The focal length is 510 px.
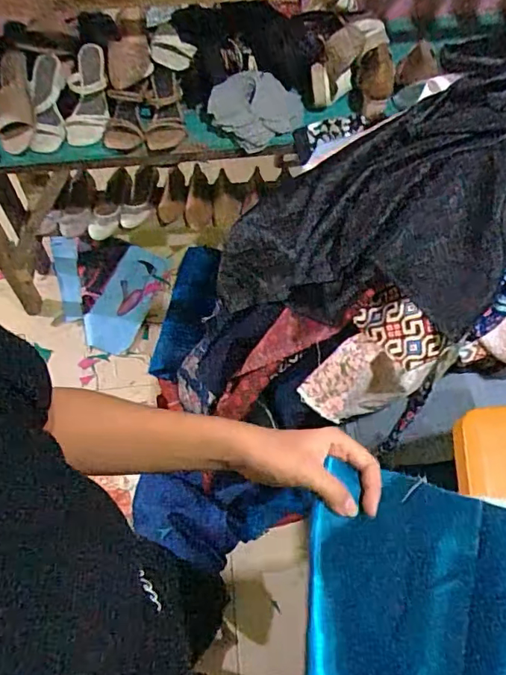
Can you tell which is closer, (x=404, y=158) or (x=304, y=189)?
(x=404, y=158)

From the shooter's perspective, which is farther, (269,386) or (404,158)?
(269,386)

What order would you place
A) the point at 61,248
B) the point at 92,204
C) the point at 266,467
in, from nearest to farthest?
the point at 266,467
the point at 92,204
the point at 61,248

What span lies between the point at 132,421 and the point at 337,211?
46.3 centimetres

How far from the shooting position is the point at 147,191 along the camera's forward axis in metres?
1.635

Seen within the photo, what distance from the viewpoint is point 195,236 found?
1.774 meters

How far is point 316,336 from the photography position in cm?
79.3

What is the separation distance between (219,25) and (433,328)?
1.097 metres

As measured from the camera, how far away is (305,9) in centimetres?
112.4

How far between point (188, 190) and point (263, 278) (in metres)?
0.929

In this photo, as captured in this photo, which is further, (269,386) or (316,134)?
(316,134)

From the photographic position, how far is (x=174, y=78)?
1.195 meters

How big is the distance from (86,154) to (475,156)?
0.848m

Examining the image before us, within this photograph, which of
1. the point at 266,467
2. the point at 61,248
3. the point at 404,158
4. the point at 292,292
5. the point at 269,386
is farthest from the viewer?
the point at 61,248

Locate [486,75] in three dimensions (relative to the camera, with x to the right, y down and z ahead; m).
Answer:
(0.335, -0.374, 0.725)

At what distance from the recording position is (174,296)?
1.680 m

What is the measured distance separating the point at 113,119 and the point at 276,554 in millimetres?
1112

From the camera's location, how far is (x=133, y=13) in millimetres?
1084

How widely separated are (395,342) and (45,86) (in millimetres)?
1024

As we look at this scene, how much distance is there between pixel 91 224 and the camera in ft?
4.969

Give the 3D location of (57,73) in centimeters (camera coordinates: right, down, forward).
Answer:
(-44.4, -60.0, 115.3)

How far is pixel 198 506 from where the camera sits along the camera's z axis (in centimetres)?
121.2

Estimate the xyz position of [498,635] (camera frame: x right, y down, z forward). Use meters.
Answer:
(0.242, 0.293, 0.499)
